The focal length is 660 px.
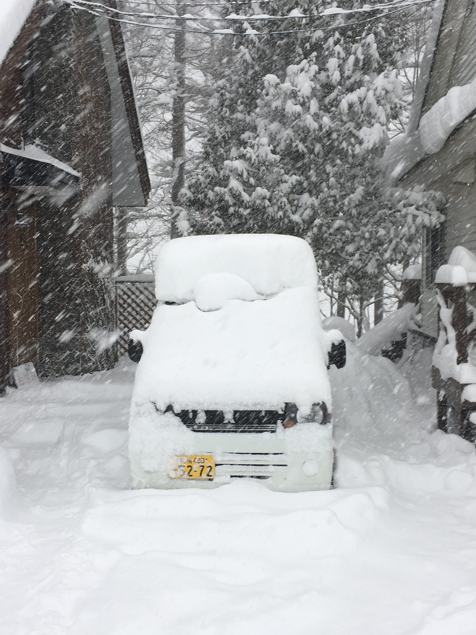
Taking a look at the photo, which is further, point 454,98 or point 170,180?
point 170,180

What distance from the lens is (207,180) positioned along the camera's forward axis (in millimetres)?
12512

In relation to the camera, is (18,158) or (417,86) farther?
(417,86)

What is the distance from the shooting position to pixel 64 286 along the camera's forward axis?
1104 centimetres

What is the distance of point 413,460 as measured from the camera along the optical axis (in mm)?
6208

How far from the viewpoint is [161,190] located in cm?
2425

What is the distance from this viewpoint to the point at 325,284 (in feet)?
45.5

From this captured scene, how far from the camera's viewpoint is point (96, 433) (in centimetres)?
655

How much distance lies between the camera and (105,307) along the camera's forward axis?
12.0m

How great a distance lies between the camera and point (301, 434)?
454 centimetres

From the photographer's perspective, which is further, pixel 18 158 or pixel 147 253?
pixel 147 253

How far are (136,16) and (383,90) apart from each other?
425 centimetres

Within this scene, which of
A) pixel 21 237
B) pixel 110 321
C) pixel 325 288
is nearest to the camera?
pixel 21 237

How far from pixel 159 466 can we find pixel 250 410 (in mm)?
759

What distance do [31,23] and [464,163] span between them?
6.99 meters

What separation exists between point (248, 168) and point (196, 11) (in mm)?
10908

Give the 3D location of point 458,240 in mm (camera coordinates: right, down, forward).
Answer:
(3839, -1337, 11534)

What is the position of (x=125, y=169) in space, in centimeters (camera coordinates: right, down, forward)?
(-247, -324, 1459)

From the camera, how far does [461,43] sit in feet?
37.5

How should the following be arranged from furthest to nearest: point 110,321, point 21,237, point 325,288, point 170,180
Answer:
point 170,180
point 325,288
point 110,321
point 21,237

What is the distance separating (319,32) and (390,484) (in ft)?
29.7

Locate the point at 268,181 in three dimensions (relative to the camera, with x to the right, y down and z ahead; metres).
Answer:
(0.54, -2.44, 11.86)

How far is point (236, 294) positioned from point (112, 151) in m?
9.26
